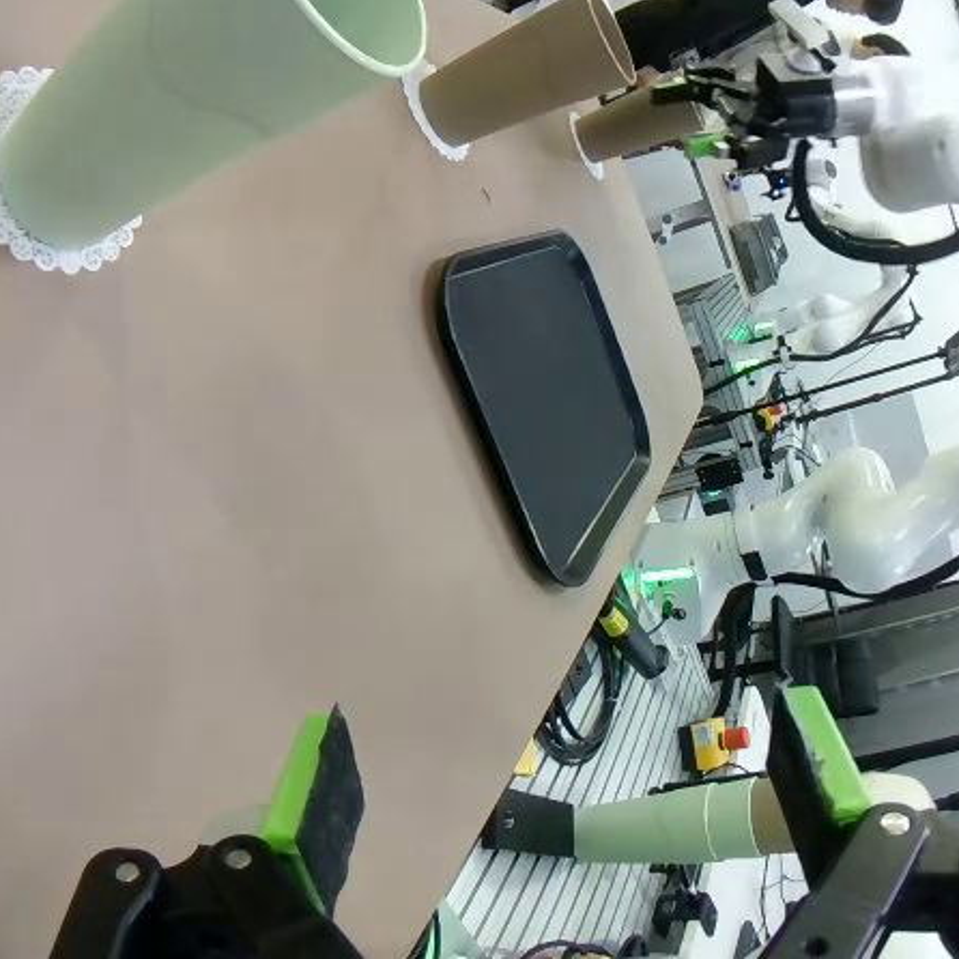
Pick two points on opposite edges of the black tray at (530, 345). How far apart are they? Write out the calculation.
Actual size ≈ 28.3 cm
Opposite edges: (494, 245), (605, 539)
Size in the image = √((605 - 494)² + (539 - 245)²) = 314 px
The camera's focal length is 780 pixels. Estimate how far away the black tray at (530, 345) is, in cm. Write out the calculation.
Depth = focal length · actual size / size in the image = 780 · 28.3 / 314 = 70.3 cm
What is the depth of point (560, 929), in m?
0.713
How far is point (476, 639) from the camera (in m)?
0.464
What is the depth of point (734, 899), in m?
1.047
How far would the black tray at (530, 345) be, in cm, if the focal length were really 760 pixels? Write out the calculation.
Depth = focal length · actual size / size in the image = 760 · 28.3 / 314 = 68.5 cm
